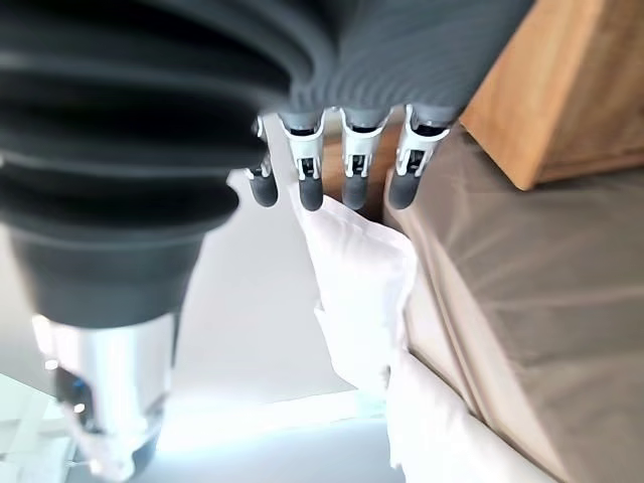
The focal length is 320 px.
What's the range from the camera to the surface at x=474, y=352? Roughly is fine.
The depth is 42cm.
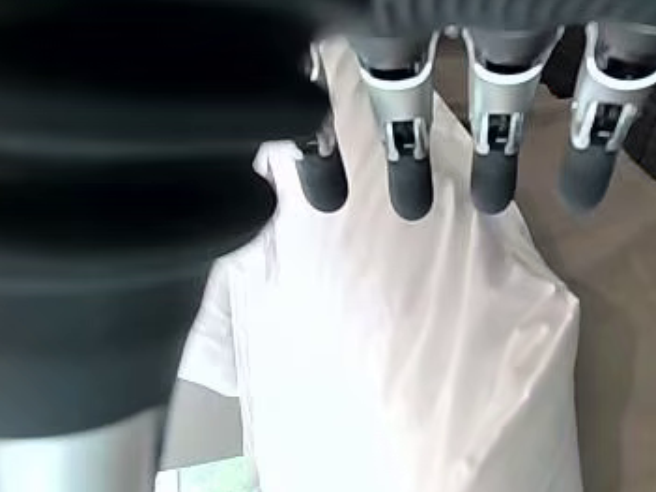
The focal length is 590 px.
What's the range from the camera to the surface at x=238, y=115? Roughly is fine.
The depth is 7cm.
